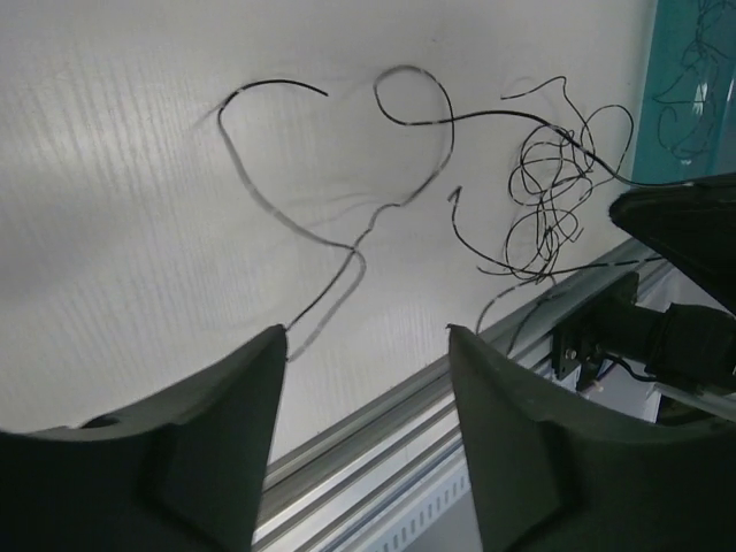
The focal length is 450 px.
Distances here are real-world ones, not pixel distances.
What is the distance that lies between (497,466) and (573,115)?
395 mm

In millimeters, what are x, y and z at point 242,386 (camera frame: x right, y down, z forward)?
(-25, 22, 98)

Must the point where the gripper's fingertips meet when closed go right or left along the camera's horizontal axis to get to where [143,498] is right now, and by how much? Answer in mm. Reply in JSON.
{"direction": "left", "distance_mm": 26}

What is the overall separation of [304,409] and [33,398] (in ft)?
0.461

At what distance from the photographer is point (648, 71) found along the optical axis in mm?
463

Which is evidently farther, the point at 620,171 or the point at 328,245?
the point at 620,171

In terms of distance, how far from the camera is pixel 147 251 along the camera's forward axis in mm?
196

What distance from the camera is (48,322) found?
0.587 feet

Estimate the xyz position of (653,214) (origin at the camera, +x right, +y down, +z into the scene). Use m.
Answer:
(0.120, -0.029, 0.176)

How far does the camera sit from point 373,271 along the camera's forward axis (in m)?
0.284

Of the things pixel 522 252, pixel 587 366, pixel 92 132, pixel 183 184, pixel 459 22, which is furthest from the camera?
pixel 587 366

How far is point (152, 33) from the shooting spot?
0.176 m

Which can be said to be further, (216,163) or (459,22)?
(459,22)

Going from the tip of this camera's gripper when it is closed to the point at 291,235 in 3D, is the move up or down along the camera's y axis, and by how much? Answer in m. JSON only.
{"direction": "up", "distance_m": 0.045}

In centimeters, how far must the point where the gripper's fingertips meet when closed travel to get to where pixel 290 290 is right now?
10.6

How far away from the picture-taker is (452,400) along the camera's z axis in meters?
0.386

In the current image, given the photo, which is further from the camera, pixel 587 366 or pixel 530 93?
pixel 587 366

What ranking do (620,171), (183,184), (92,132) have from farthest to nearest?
1. (620,171)
2. (183,184)
3. (92,132)

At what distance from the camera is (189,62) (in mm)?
186

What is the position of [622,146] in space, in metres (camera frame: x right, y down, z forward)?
(0.289, -0.153, 0.473)

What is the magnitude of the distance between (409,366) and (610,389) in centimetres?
46.3

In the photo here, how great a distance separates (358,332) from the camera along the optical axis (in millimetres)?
290

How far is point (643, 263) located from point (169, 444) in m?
0.700

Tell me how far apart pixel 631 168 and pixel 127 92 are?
527 mm

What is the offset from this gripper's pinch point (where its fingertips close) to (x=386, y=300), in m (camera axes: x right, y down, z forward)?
(0.021, -0.008, 0.150)

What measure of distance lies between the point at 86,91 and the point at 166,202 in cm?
5.0

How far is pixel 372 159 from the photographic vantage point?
26.0 centimetres
